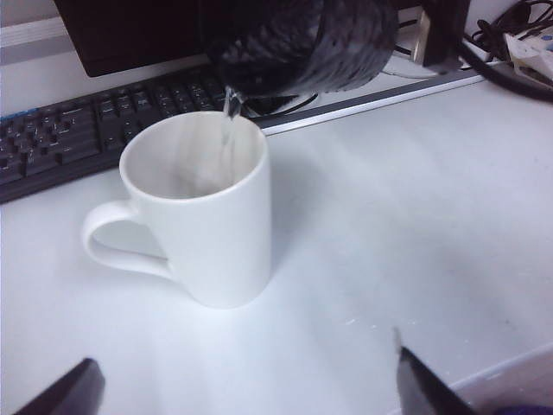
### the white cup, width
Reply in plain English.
About 98 mm across.

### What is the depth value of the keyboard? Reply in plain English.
It's 405 mm away.

